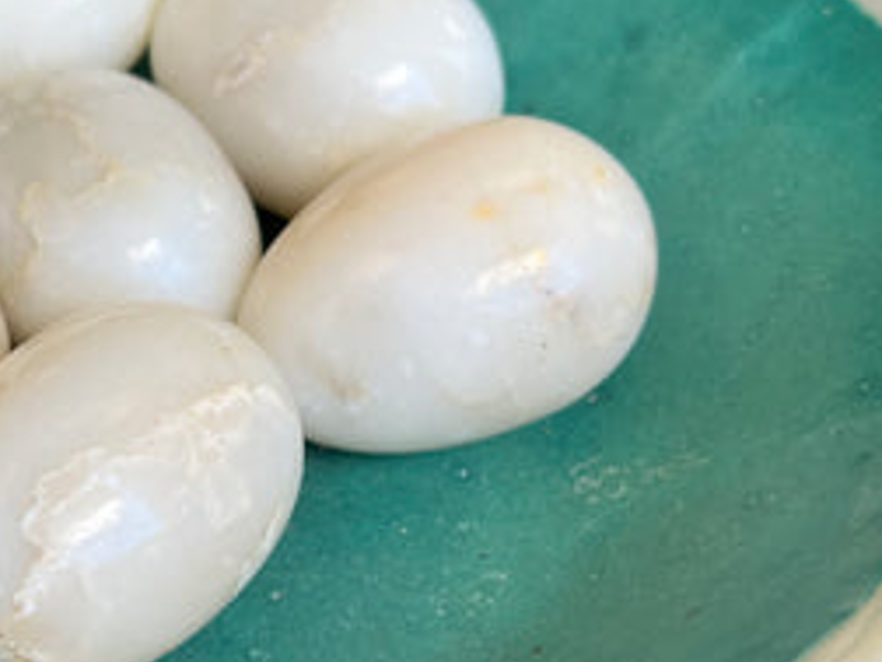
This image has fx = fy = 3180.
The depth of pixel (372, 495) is 44.7 cm.
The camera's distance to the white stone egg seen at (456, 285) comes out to 44.1 cm.
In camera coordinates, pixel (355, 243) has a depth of 44.8 cm.
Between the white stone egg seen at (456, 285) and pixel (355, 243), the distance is 1.6 cm.
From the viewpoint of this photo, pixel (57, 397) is 42.2 cm away.
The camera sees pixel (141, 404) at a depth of 42.1 cm.
